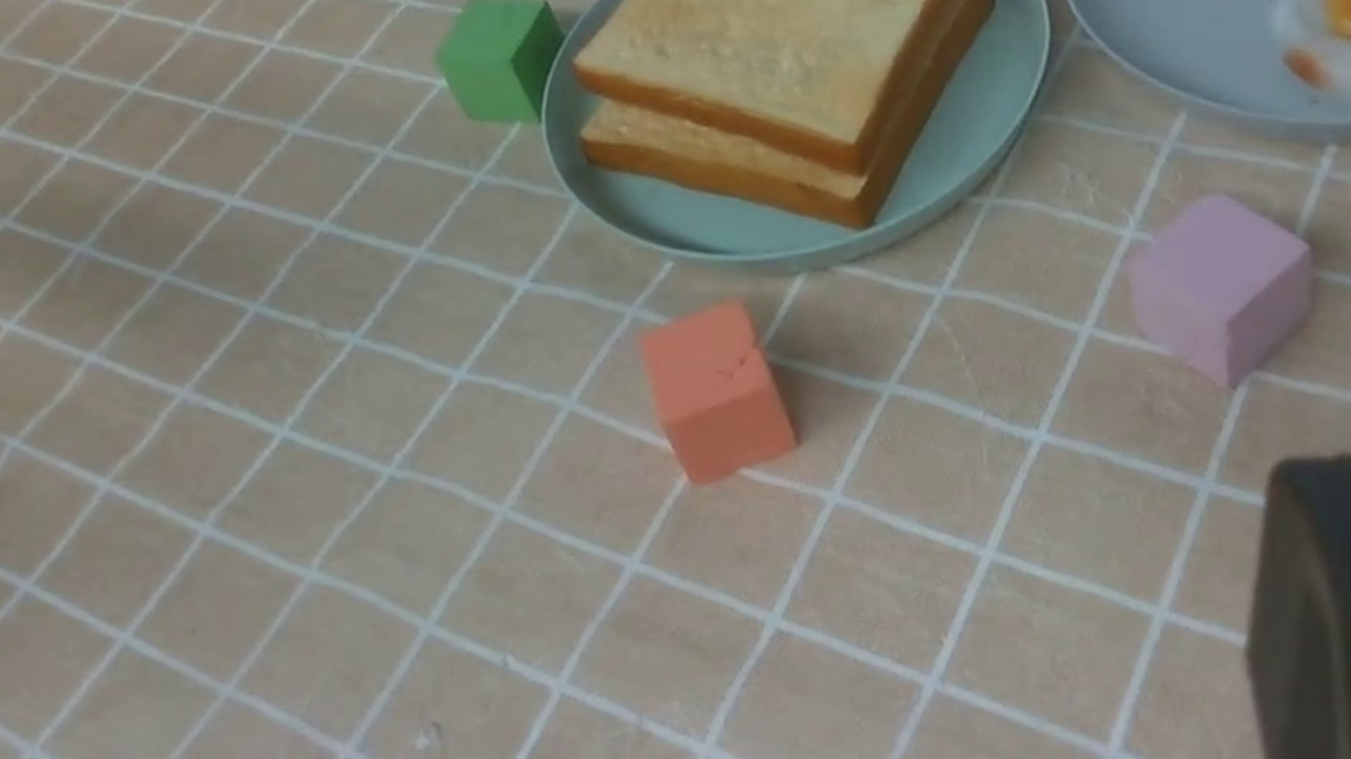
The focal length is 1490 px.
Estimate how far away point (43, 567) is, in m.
0.488
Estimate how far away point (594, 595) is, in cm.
43.2
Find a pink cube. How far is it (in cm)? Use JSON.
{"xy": [1221, 286], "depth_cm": 40.8}
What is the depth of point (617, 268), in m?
0.513
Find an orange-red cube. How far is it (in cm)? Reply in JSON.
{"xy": [719, 390], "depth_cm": 42.6}
